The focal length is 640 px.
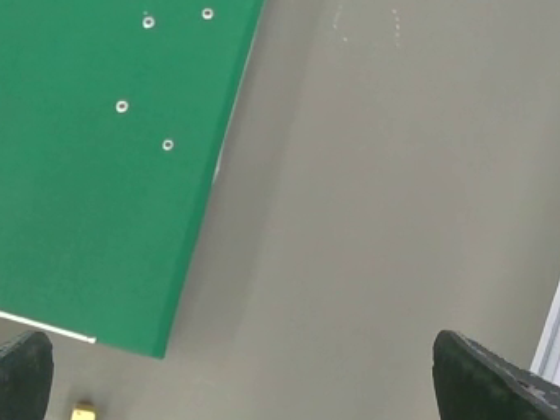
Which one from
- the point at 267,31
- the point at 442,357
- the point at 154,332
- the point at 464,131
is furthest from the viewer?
the point at 464,131

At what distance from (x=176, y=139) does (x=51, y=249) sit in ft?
0.298

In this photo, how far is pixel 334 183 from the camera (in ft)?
1.533

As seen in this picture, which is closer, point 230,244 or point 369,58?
point 230,244

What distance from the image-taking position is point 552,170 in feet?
1.729

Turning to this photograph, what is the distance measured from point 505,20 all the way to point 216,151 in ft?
0.985

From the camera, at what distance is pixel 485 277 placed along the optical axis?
0.494 m

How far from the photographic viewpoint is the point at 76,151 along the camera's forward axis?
355 mm

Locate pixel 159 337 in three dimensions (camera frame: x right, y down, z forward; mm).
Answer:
(-64, 68, 336)

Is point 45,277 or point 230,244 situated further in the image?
point 230,244

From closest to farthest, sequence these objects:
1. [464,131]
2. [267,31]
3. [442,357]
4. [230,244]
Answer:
[442,357] < [230,244] < [267,31] < [464,131]

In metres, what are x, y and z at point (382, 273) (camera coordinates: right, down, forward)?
(0.074, 0.047, 0.468)

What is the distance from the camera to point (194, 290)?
0.425 m

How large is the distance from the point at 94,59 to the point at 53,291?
0.133 m

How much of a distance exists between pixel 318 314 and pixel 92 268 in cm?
17.3

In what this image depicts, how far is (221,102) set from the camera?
14.46 inches

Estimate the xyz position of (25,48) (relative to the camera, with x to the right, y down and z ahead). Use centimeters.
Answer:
(-14.5, -9.2, 36.5)

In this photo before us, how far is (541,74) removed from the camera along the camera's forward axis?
0.537 m

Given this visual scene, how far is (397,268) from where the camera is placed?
0.472 meters

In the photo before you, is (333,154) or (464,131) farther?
(464,131)

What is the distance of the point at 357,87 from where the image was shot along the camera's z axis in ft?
1.589

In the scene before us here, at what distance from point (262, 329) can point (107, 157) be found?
0.526 feet

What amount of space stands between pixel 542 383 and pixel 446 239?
0.389 metres
